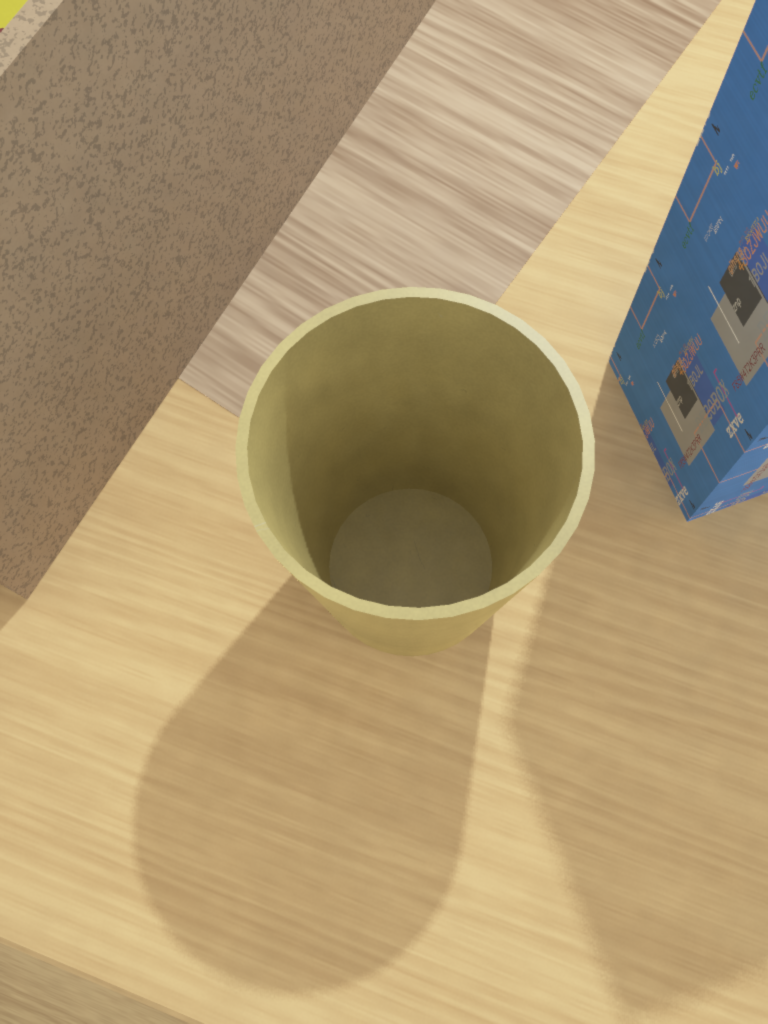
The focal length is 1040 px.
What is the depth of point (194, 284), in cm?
37.1
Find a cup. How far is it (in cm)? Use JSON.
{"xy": [414, 462], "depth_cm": 35.8}
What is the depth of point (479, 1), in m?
0.454
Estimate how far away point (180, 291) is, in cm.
36.4
